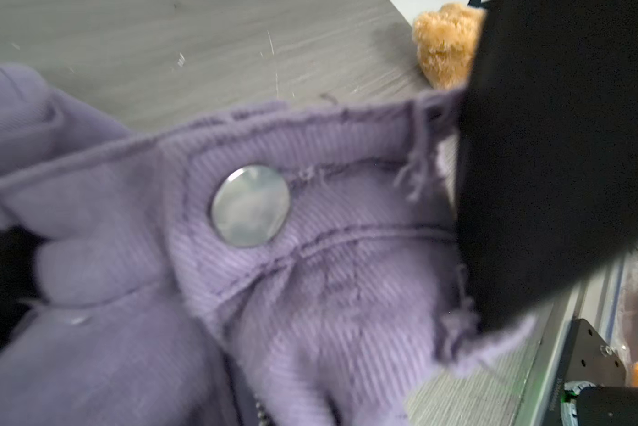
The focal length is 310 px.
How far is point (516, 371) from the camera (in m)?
0.28
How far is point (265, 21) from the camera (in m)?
0.32
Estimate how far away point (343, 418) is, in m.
0.07
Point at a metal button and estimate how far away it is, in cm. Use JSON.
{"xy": [251, 200], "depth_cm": 8.0}
